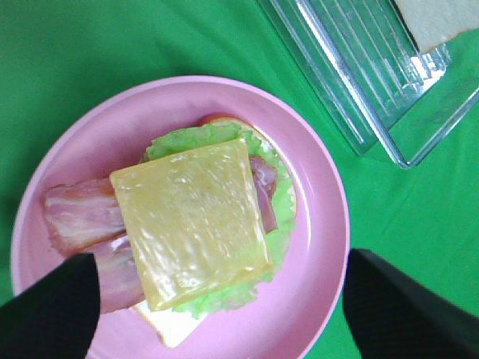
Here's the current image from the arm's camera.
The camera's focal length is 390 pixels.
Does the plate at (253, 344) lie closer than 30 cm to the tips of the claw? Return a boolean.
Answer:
true
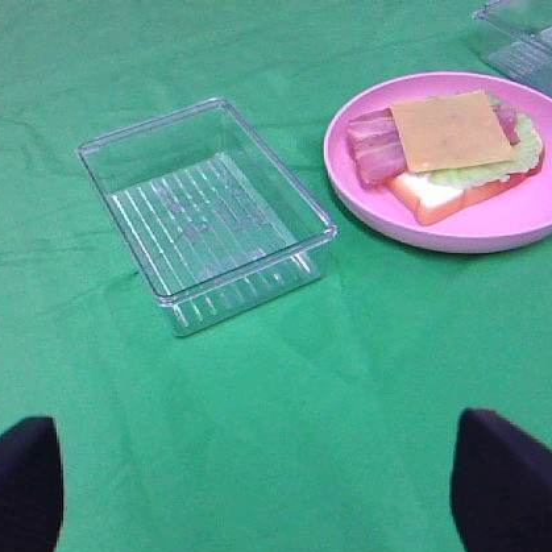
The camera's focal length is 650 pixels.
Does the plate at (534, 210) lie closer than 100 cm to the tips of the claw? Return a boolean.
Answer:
true
